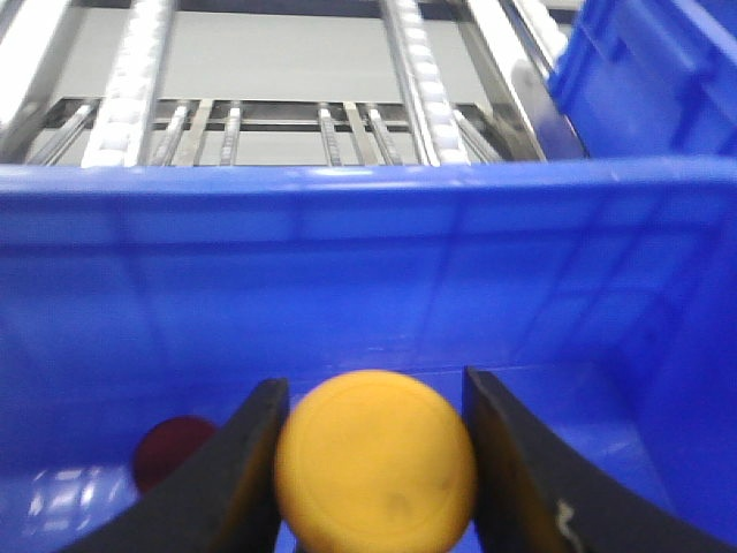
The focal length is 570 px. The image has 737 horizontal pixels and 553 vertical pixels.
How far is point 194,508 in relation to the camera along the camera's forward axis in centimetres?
7.1

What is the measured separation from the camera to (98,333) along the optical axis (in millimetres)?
283

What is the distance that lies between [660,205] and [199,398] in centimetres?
26.6

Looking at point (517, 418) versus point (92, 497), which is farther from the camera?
point (92, 497)

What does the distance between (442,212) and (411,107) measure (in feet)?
1.160

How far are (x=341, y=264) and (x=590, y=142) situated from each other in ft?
1.071

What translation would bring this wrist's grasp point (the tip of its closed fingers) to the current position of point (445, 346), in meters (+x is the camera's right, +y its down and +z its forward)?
(0.045, 0.017, 0.220)

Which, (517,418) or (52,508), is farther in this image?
(52,508)

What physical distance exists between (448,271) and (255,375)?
13.2 cm

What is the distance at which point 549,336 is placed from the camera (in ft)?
1.137

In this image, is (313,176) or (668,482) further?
(668,482)

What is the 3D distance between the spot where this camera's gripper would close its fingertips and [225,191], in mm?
139

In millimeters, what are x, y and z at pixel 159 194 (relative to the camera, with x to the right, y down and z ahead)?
(-80, -27, 222)

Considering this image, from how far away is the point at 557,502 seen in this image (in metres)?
0.070

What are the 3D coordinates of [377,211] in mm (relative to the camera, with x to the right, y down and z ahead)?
(5, -22, 245)

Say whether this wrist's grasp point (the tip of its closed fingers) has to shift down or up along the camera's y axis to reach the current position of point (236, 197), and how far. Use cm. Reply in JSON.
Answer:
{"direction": "up", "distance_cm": 5.8}

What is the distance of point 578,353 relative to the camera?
1.200ft

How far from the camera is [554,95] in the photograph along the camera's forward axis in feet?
1.807

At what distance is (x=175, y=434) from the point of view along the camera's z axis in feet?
0.800

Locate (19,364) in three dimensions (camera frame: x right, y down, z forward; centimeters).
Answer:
(-17.8, 5.2, 29.4)

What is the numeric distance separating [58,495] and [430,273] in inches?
8.74

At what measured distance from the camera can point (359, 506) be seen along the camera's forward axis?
0.089 m

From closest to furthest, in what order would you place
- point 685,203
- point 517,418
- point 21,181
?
point 517,418 → point 21,181 → point 685,203

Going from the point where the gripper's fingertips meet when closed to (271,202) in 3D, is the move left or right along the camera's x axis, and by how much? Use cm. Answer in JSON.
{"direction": "left", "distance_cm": 4.1}

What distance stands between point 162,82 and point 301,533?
605mm

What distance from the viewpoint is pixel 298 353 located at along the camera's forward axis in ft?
1.054

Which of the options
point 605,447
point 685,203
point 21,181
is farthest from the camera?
point 605,447
